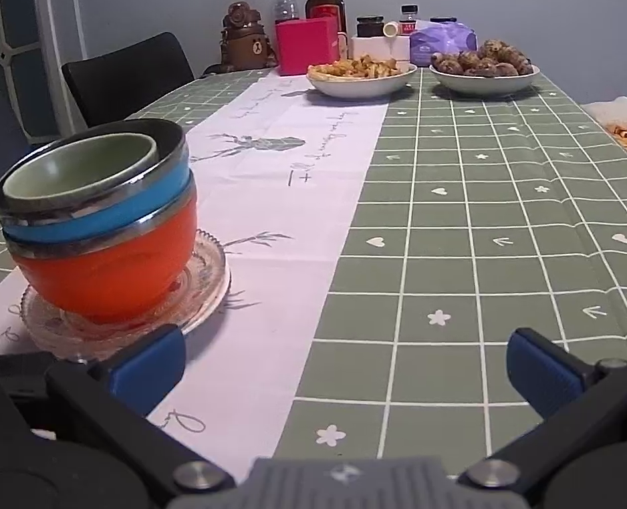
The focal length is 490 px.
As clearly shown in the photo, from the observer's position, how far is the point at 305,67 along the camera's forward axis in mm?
1028

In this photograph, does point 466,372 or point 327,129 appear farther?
point 327,129

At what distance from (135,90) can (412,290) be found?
869 mm

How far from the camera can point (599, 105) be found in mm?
1047

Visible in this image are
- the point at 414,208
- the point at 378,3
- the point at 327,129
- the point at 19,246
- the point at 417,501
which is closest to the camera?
the point at 417,501

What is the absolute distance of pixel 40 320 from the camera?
291 millimetres

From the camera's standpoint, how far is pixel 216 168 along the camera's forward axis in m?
0.57

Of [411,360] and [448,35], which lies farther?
[448,35]

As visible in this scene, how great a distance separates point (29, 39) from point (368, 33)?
126.4 centimetres

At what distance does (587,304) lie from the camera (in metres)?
0.28

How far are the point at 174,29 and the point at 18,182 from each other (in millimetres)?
1177

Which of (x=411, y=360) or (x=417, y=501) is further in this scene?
(x=411, y=360)

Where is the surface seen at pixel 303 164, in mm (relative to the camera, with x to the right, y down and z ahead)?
(-11, -100, 556)

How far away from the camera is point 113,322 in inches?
11.23

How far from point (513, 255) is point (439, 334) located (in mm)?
105

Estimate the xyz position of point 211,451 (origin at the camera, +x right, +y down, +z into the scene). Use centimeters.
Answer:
(-5.0, 9.6, 22.9)

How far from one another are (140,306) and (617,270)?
0.32 metres

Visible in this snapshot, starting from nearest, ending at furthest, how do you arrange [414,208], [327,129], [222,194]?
[414,208], [222,194], [327,129]

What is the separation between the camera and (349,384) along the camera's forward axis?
0.854 ft

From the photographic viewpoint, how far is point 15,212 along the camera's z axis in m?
0.23

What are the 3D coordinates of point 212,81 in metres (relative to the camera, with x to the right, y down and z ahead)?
(-0.231, -0.382, 1.063)

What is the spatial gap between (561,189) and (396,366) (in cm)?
27.5

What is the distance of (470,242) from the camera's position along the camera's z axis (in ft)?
1.22
